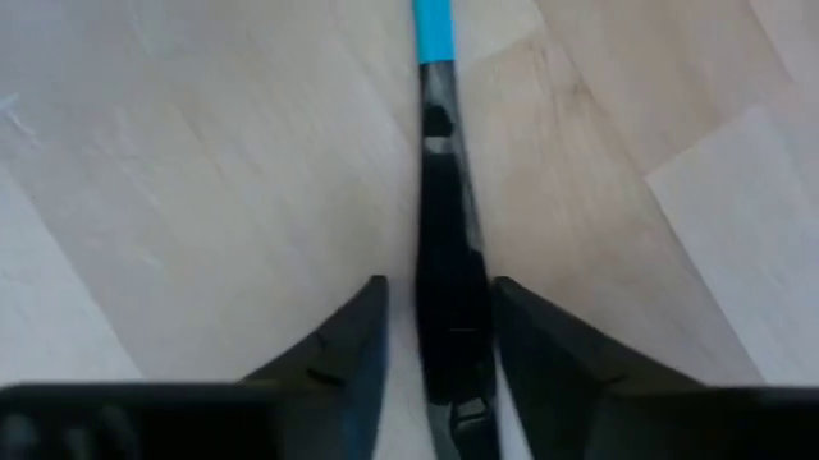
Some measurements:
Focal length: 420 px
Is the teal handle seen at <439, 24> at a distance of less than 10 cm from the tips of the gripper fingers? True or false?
true
